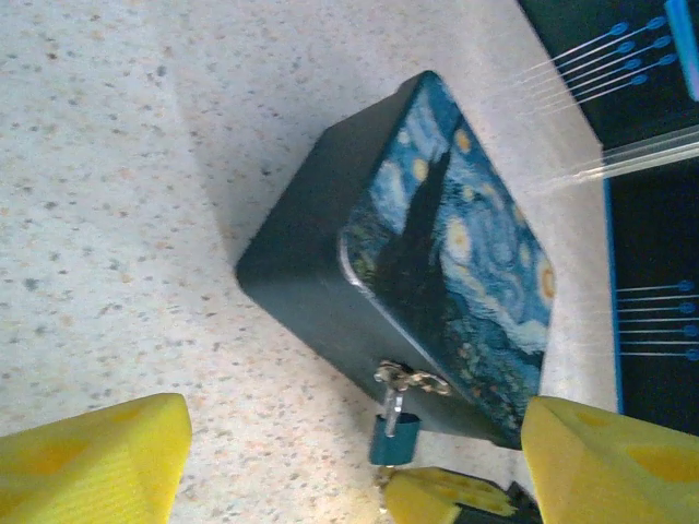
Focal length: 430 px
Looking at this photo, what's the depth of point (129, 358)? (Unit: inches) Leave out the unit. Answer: 6
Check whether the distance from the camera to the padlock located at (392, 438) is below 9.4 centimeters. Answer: no
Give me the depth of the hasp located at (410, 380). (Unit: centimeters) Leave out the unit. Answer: 20
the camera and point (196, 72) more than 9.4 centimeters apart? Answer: yes
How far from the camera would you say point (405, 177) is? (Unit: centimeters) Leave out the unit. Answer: 18
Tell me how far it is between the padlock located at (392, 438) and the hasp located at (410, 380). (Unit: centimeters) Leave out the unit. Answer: 4
